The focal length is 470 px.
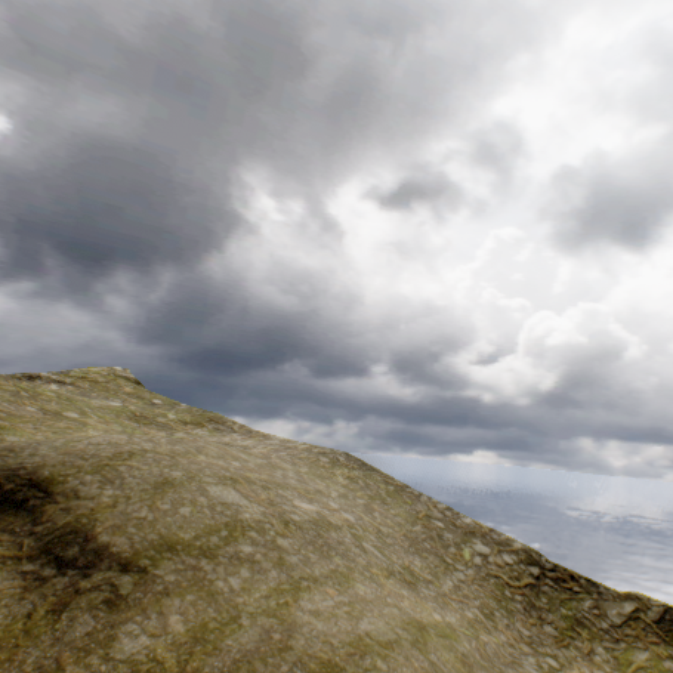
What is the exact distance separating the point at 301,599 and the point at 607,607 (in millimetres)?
21200

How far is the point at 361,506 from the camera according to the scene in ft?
93.2

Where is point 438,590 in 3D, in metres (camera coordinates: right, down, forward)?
(4.97, 12.19, 22.55)

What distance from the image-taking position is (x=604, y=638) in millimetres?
24030

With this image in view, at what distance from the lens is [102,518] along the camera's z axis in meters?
15.8

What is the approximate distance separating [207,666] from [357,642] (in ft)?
13.1

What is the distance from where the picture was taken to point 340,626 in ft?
44.8

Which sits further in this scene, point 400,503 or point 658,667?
point 400,503

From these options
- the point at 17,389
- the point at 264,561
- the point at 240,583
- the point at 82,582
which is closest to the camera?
the point at 82,582

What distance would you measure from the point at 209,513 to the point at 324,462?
18.3 meters

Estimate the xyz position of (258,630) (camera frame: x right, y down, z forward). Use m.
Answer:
(-1.94, 7.68, 12.83)

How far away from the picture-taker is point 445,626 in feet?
59.8

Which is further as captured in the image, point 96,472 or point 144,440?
point 144,440

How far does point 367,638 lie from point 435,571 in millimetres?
12416

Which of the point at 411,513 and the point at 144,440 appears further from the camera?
the point at 411,513

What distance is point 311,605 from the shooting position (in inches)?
566

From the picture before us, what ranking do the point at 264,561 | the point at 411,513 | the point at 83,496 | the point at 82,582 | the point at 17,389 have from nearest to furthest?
1. the point at 82,582
2. the point at 264,561
3. the point at 83,496
4. the point at 411,513
5. the point at 17,389

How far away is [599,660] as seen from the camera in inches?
898

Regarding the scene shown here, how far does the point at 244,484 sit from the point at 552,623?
59.1 feet

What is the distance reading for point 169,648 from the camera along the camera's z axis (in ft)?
38.6

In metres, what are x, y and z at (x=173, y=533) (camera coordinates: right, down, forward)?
(-5.12, 6.40, 16.10)

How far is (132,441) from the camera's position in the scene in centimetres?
2243

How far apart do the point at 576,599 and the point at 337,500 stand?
14.7 meters
